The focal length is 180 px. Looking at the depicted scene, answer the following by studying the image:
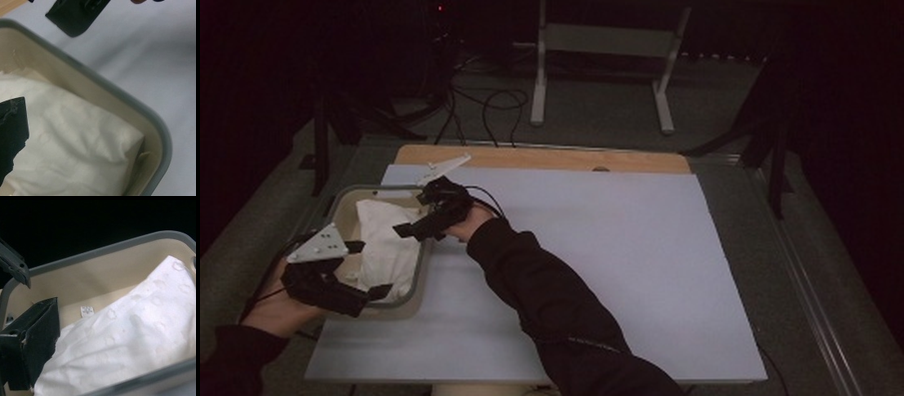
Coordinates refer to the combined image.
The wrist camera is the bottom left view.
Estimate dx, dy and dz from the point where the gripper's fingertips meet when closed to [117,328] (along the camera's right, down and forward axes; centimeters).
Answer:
(0.7, 3.4, 12.2)

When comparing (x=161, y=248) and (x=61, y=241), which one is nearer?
(x=161, y=248)

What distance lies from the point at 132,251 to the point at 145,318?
0.11 m

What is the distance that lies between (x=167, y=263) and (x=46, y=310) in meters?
0.23

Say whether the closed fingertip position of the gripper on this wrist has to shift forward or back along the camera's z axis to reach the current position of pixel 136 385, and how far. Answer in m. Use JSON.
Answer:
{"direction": "forward", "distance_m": 0.021}

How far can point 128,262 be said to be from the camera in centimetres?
28.1

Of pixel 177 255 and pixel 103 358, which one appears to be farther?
pixel 177 255

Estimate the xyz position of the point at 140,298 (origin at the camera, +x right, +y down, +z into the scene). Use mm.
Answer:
(60, 1, 247)

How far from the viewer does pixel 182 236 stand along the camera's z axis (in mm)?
245

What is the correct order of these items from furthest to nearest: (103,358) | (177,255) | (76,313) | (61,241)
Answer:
(61,241)
(76,313)
(177,255)
(103,358)

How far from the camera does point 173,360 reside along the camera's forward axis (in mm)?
187

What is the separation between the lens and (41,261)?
1.04m

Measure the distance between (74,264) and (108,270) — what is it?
2.11 inches

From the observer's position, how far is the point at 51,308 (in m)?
0.08

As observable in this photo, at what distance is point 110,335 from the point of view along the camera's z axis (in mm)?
231

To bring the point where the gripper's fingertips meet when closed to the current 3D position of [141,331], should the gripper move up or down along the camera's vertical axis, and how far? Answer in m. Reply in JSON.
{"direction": "down", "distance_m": 0.035}

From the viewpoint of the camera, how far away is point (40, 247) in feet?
3.21

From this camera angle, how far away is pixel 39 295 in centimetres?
28.8

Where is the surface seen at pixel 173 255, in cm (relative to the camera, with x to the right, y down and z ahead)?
(11.7, -6.6, 26.5)

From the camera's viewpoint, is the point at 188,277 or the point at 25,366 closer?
the point at 25,366

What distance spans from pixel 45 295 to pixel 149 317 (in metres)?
0.17

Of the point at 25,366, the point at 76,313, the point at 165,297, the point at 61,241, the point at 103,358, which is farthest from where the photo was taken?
the point at 61,241

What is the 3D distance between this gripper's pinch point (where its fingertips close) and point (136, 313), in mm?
128

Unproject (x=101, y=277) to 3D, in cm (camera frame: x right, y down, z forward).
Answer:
(0.5, -3.4, 28.9)

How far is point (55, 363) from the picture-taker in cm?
23.4

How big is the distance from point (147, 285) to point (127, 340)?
8.9 centimetres

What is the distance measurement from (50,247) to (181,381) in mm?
950
